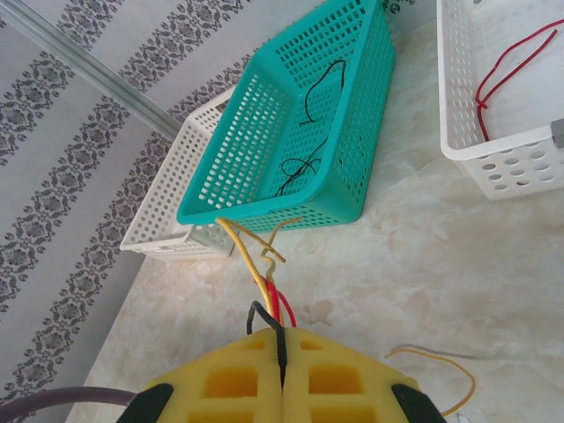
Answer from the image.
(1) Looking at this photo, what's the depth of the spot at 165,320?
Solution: approximately 563 mm
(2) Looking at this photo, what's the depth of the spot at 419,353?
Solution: approximately 271 mm
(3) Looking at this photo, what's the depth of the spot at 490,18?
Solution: approximately 396 mm
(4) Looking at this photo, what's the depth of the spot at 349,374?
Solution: approximately 71 mm
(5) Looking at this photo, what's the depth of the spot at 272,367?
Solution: approximately 70 mm
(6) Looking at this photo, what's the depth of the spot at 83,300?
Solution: approximately 718 mm
